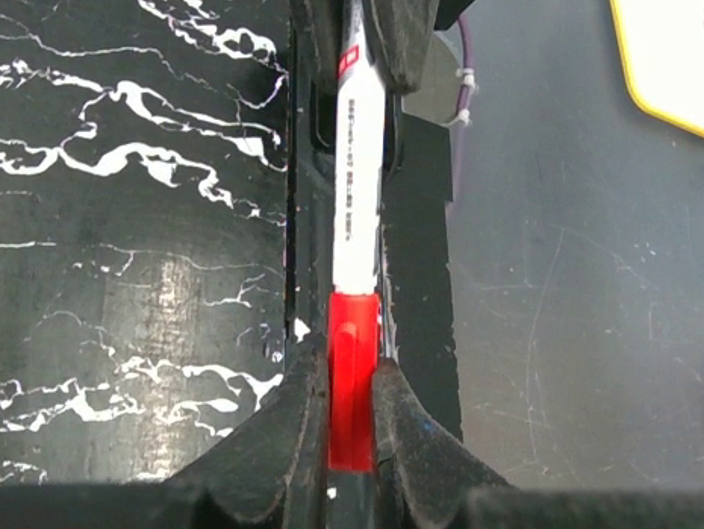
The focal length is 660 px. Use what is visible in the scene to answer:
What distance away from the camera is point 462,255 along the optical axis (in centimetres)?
47.8

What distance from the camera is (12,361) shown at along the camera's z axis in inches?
12.33

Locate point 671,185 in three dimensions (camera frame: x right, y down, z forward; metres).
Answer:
(0.317, -0.078, 0.646)

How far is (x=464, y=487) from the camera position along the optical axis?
7.5 centimetres

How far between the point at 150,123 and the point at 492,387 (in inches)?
11.09

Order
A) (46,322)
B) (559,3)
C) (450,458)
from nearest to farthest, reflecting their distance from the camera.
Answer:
(450,458) < (46,322) < (559,3)

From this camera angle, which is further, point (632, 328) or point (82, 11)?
point (632, 328)

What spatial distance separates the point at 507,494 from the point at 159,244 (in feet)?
1.169

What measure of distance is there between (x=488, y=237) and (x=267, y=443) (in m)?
0.425

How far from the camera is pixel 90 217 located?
1.162 feet

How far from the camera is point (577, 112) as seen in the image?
1.988 ft

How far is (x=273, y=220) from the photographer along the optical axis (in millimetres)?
410

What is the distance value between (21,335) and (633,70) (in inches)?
23.88

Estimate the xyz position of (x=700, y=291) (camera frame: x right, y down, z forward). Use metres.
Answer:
(0.331, 0.026, 0.615)

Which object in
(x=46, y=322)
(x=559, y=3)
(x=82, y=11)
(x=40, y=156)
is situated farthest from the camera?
(x=559, y=3)

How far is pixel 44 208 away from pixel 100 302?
0.057 meters

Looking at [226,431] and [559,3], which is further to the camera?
[559,3]

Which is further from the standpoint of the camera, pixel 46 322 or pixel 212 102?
pixel 212 102

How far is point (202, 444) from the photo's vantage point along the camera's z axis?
34.4 centimetres

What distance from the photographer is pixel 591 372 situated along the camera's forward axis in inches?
19.94

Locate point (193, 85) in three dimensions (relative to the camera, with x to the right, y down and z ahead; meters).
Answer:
(-0.099, -0.111, 0.413)

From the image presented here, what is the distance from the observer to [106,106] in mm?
380

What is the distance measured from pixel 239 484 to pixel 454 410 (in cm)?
37.0
